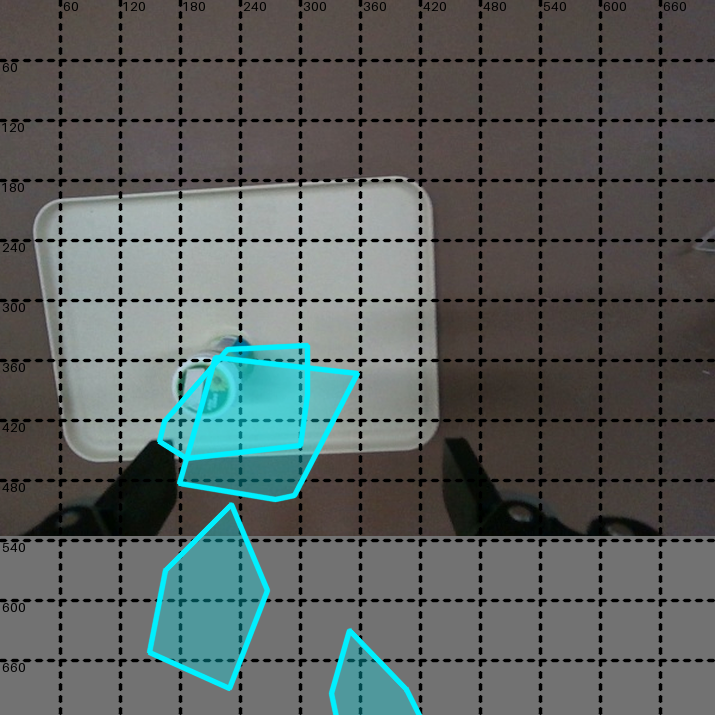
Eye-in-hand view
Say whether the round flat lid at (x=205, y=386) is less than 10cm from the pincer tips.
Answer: No
